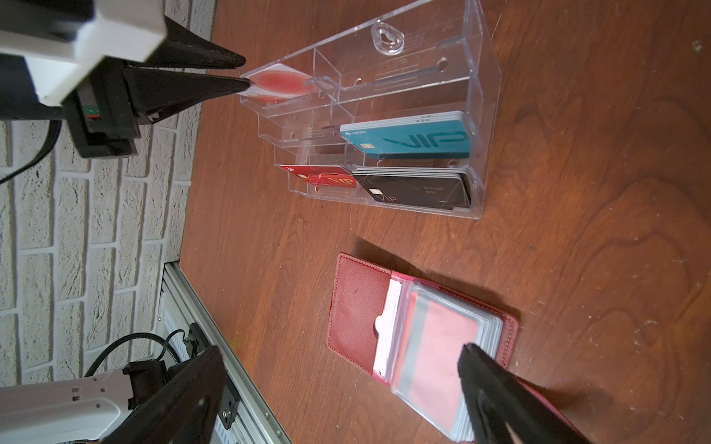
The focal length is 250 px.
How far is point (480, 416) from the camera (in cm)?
8.3
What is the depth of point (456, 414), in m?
0.188
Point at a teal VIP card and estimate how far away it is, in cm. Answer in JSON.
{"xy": [423, 136], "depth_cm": 16.2}
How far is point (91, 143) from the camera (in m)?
0.140
